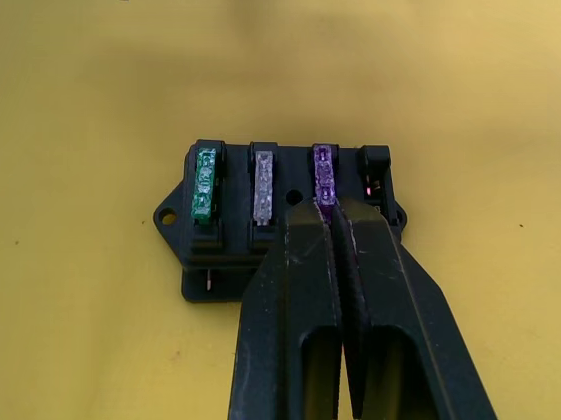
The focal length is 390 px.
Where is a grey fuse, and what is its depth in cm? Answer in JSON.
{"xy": [263, 186], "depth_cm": 11.5}
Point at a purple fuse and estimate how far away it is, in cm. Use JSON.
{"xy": [324, 169], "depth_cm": 11.9}
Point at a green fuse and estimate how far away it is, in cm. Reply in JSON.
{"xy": [202, 186], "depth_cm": 11.2}
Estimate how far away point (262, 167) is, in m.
0.117
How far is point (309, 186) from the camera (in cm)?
12.0
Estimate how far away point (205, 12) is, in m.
0.161
